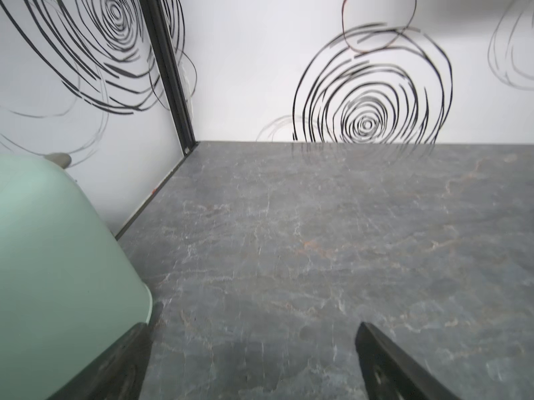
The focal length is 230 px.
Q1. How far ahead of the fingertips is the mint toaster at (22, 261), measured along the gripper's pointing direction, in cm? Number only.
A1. 2.7

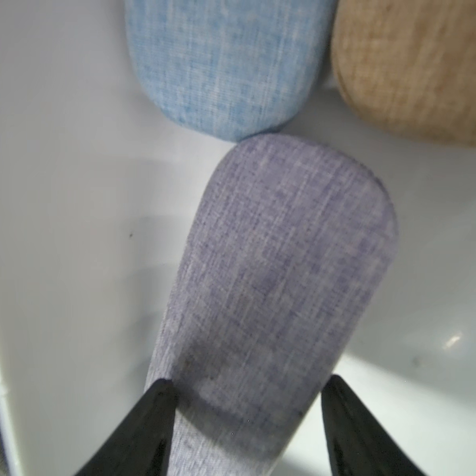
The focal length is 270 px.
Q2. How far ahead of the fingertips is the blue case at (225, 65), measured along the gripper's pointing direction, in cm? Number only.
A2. 1.7

